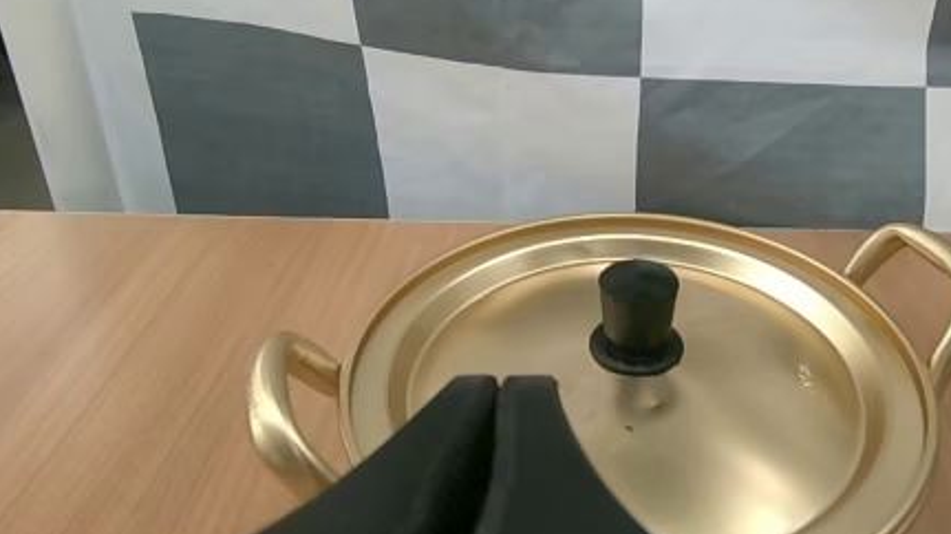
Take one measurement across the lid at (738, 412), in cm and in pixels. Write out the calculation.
Real size ≈ 16.8 cm
Opposite edges: (398, 293), (925, 478)
Size in pixels = √((925 - 398)² + (478 - 293)²) = 559 px
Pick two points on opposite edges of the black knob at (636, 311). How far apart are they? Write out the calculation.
Real size ≈ 3.3 cm
Opposite edges: (636, 261), (636, 376)
Size in pixels = 376 - 261 = 115 px
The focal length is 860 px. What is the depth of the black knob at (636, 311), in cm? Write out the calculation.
Distance = focal length × real size / size in pixels = 860 × 3.3 / 115 = 24.7 cm
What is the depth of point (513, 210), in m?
0.501
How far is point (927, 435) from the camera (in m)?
0.230
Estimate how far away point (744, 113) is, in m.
0.461
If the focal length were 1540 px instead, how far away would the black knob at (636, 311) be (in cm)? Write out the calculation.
Distance = focal length × real size / size in pixels = 1540 × 3.3 / 115 = 44.2 cm
